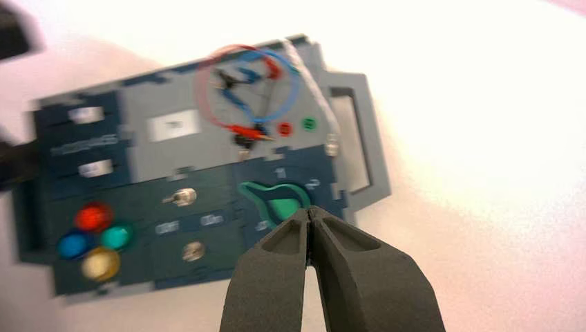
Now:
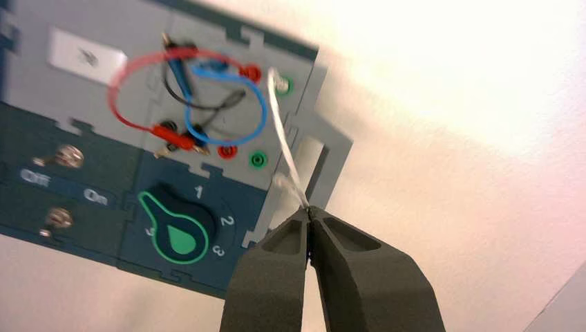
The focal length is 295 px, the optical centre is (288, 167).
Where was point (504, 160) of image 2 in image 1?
[560, 231]
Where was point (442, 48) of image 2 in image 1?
[483, 134]
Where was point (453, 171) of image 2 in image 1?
[511, 239]
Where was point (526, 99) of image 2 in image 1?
[569, 176]
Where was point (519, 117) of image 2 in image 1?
[566, 191]
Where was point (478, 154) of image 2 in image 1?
[533, 224]
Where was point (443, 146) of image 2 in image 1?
[497, 215]
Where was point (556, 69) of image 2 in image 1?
out of view
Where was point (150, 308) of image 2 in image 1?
out of view
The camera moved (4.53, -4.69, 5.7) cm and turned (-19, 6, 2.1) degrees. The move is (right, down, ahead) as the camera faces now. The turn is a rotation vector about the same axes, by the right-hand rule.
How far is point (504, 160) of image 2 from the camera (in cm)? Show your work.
In image 1: (560, 231)
Lens distortion: small
Corrected for the turn = (560, 231) rotated by (19, -6, -2.1) degrees = (506, 122)
Parallax in y = 122 - 160 = -38 px
Pixels from centre = 122 - 167 = -45 px
Depth = (focal length * move down - pixels from centre * move ahead) / parallax = (295 * (-4.69) - (-45) * 5.7) / (-38) = (-1383.55 - (-256.5)) / (-38) = -1127.05 / (-38) = 29.7 cm
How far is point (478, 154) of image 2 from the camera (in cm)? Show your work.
In image 1: (533, 224)
Lens distortion: small
Corrected for the turn = (533, 224) rotated by (19, -6, -2.1) degrees = (484, 117)
Parallax in y = 117 - 154 = -37 px
Pixels from centre = 117 - 167 = -50 px
Depth = (focal length * move down - pixels from centre * move ahead) / parallax = (295 * (-4.69) - (-50) * 5.7) / (-37) = (-1383.55 - (-285)) / (-37) = -1098.55 / (-37) = 29.7 cm
